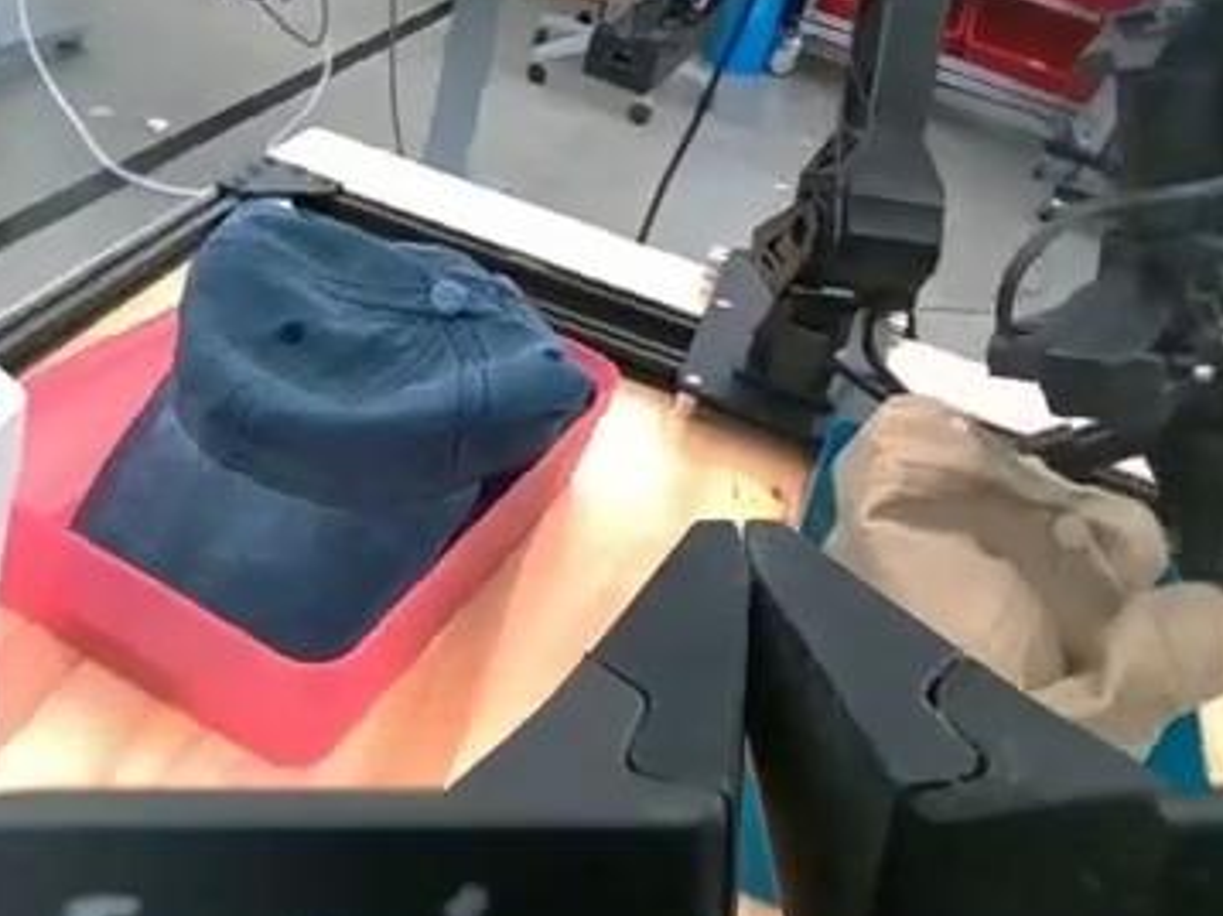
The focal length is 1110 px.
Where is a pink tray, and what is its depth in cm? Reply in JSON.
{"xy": [275, 702], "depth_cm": 38.4}
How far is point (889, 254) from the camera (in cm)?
61.1
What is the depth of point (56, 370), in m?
0.459
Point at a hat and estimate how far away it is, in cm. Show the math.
Location: (374, 387)
Edges: (179, 340), (473, 514)
Size in the image = sqrt((473 - 179)^2 + (514 - 340)^2) = 342 px
Actual size ≈ 14.0 cm
Depth = focal length * actual size / size in the image = 1110 * 14.0 / 342 = 45.4 cm
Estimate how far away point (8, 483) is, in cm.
33.4
